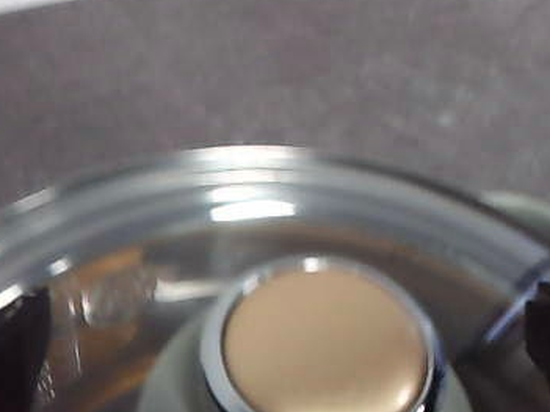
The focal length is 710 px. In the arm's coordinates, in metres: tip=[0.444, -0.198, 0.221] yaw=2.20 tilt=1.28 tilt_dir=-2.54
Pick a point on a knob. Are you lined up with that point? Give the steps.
Knob: at (312, 408)
Where the gripper would land if lowered vertically: (288, 342)
Error right in the image ~ 0.004 m
Error up in the image ~ -0.013 m
Image right, in the arm's axes = (cos(yaw), sin(yaw)) = (cos(2.20), sin(2.20)) = (-0.589, 0.808)
Image up, in the arm's axes = (-sin(yaw), cos(yaw)) = (-0.808, -0.589)
Move = error right * image right + error up * image up = 0.004 * (-0.589, 0.808) + (-0.013) * (-0.808, -0.589) = (0.008, 0.011) m
New position = tip + move = (0.444, -0.198) + (0.008, 0.011) = (0.452, -0.187) m
Length of the move = sqrt(0.008**2 + 0.011**2) = 0.014 m
Lined up (within 0.02 m)? 0.014 < 0.02, so yes
